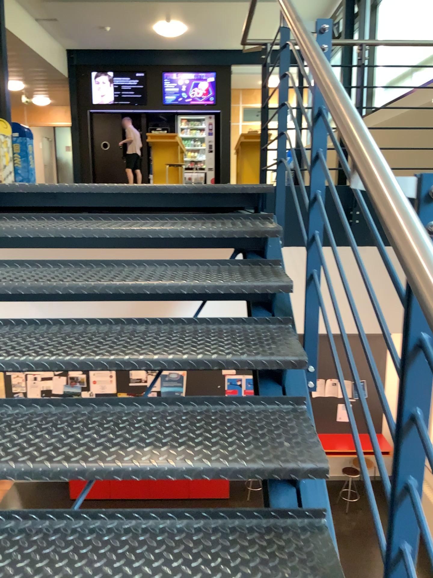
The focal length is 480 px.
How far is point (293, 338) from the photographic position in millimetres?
1615

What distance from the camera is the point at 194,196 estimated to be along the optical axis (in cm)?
232

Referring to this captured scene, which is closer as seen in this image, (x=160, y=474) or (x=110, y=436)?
(x=160, y=474)

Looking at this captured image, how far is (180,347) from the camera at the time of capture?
1.51 meters

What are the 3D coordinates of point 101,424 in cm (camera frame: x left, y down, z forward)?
(32, 40, 137)

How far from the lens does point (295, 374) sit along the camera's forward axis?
154 cm

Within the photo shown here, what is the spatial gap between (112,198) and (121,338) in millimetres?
950

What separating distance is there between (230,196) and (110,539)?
5.21 feet

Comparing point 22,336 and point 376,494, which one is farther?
point 22,336

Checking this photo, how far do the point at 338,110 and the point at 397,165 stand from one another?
9.27 ft

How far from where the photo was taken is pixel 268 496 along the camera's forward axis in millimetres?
1290

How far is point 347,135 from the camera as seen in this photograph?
30.1 inches

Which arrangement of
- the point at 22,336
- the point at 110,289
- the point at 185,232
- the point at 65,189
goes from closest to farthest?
1. the point at 22,336
2. the point at 110,289
3. the point at 185,232
4. the point at 65,189

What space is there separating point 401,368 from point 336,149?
0.89m

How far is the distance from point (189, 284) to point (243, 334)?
280mm

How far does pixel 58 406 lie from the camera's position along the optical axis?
1.47m

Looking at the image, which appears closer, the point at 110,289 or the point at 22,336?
the point at 22,336

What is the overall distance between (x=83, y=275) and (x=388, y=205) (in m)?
1.38

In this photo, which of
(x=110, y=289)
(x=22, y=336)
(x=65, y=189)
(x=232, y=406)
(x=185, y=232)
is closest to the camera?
(x=232, y=406)

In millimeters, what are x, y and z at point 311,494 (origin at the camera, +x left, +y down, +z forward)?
(-251, 555, 1262)

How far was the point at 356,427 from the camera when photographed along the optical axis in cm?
118

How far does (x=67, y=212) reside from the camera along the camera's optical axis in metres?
2.25

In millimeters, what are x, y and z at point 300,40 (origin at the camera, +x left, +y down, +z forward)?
(-215, -617, 1228)
